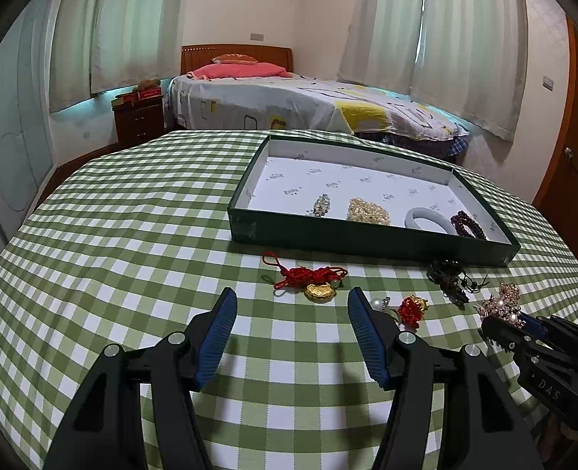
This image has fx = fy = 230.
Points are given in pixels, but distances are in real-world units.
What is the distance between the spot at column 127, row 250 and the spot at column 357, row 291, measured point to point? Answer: approx. 19.9 cm
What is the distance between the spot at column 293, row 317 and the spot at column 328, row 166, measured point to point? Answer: approx. 25.3 cm
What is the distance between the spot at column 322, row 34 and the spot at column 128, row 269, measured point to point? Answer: approx. 285.8 cm
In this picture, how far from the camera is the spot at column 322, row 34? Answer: approx. 185.6 cm
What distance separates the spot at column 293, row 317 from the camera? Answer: approx. 15.1 cm
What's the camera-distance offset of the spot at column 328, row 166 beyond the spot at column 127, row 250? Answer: approx. 16.0 cm
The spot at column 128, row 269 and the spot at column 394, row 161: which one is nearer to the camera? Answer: the spot at column 128, row 269
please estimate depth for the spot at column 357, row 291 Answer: approx. 11.2 cm
